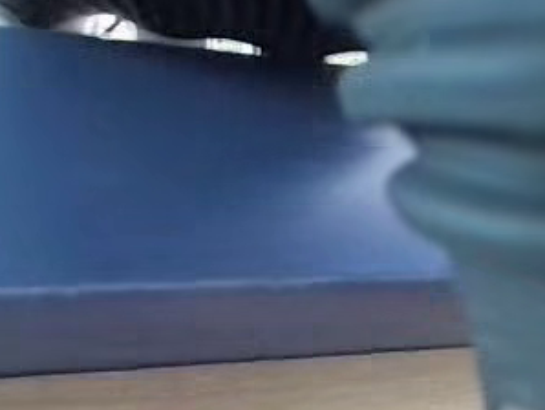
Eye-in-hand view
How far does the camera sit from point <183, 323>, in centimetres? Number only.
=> 6.9
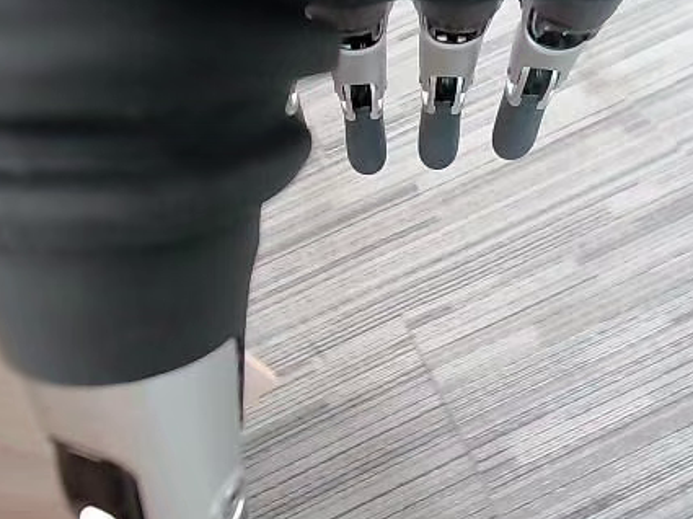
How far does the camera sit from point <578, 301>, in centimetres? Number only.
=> 54.5
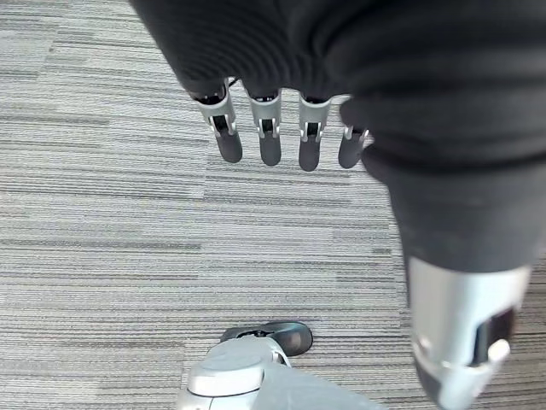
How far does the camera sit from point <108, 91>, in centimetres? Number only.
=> 58.8
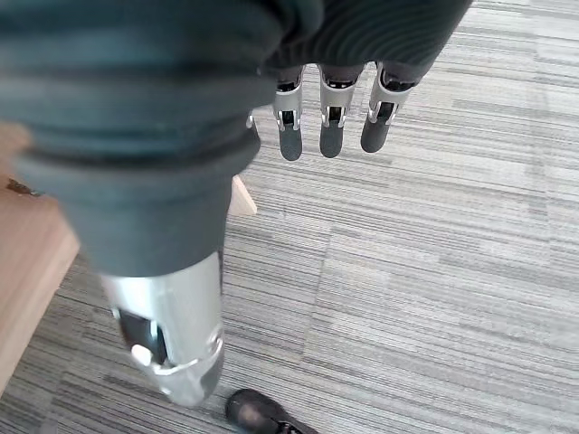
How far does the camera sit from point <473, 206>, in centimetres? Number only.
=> 54.2
